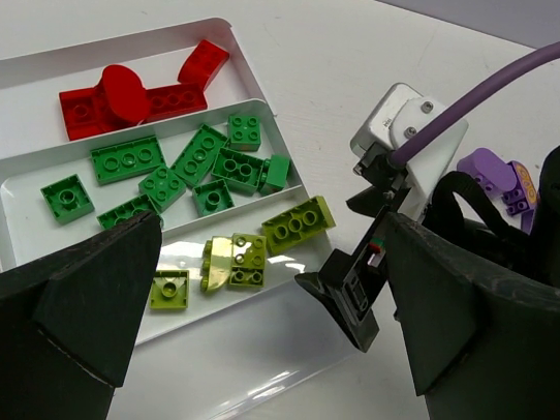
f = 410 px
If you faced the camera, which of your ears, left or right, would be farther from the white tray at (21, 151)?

left

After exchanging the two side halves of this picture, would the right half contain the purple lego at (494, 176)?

no

